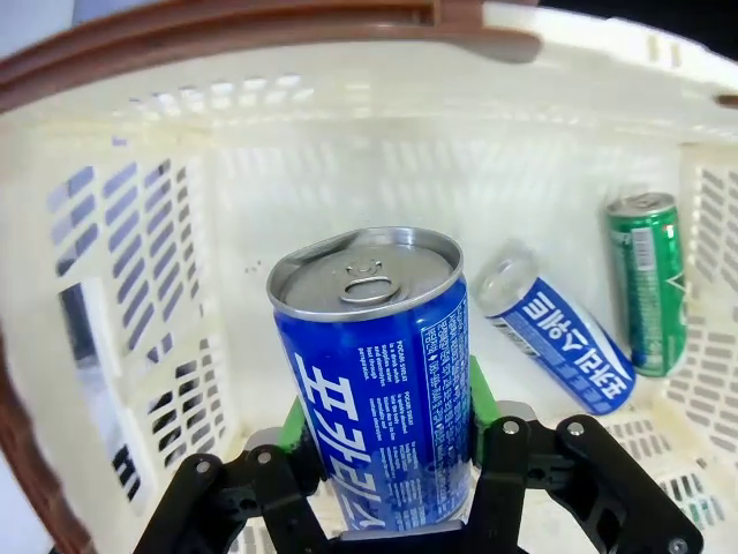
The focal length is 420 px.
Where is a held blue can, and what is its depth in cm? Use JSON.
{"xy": [382, 381], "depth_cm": 9.8}
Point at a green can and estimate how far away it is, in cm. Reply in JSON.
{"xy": [648, 283], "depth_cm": 24.1}
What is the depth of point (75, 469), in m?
0.115
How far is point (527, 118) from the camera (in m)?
0.253
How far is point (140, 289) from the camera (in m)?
0.184
